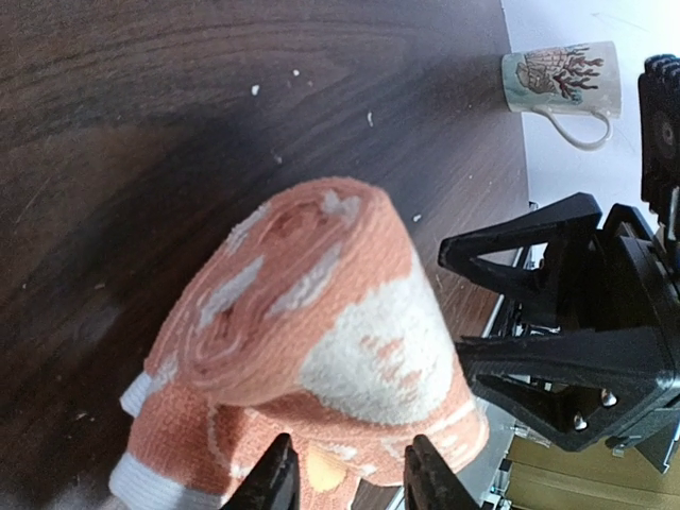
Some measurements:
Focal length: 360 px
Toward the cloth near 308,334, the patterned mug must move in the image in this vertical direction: down.
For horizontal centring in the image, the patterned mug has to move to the left.
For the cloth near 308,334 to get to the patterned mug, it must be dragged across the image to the right.
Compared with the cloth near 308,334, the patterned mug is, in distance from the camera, farther.
